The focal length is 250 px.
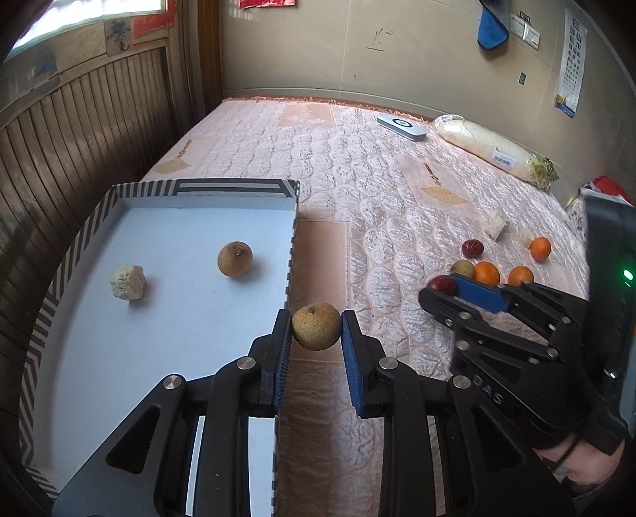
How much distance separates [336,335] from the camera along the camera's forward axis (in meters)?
0.108

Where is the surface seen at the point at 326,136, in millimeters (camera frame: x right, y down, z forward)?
(20, -198, 359)

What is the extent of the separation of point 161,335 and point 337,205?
206 mm

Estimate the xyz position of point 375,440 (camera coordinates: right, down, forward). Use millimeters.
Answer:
(39, 116, 122)

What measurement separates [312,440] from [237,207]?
0.212 m

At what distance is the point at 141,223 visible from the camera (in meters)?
0.215

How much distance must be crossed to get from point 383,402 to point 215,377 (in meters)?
0.055

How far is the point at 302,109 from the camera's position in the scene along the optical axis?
435 millimetres

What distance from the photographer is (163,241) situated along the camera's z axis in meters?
0.202

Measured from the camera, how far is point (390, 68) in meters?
0.544

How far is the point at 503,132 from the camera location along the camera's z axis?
2.062ft

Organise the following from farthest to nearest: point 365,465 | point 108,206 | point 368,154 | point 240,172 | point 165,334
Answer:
point 368,154, point 240,172, point 108,206, point 165,334, point 365,465

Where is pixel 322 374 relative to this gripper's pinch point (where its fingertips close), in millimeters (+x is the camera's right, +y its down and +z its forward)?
(5, 41, 18)

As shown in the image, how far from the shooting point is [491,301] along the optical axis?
0.142 meters

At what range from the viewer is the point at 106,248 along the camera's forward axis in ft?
0.624

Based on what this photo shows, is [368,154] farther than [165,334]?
Yes

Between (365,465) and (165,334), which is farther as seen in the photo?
(165,334)

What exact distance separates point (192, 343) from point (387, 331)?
142mm

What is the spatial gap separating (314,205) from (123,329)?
21.4cm

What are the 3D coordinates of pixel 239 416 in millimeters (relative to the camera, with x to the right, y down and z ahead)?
(-21, 43, 56)

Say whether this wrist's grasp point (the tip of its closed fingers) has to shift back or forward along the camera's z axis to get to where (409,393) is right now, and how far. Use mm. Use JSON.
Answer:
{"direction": "back", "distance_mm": 67}

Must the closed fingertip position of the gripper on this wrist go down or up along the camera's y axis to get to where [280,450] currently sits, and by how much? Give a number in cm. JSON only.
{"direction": "down", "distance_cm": 8.2}

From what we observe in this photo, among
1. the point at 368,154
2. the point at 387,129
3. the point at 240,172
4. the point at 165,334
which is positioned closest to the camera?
the point at 165,334

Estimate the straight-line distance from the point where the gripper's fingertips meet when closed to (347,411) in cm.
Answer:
6.5

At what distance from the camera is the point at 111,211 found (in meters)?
0.204

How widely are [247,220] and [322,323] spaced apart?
0.153 m
